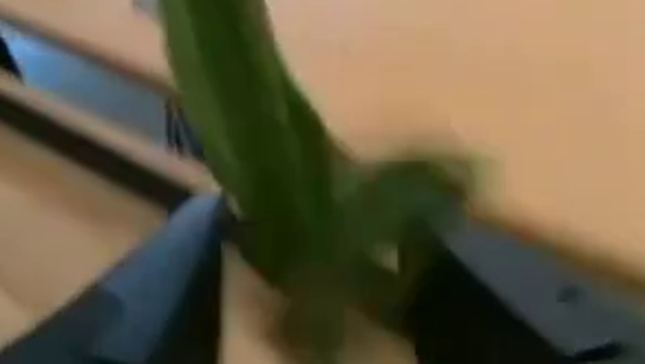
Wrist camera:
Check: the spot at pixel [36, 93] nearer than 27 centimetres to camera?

No.

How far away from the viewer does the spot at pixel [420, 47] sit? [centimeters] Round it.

57

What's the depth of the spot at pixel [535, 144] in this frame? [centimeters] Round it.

47

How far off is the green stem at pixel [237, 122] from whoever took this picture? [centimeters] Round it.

11

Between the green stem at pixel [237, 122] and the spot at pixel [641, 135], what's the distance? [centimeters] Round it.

42

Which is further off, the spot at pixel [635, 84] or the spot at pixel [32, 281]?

spot at pixel [635, 84]

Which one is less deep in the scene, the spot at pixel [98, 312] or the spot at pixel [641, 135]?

spot at pixel [98, 312]

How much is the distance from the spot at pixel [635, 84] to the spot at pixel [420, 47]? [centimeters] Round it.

15

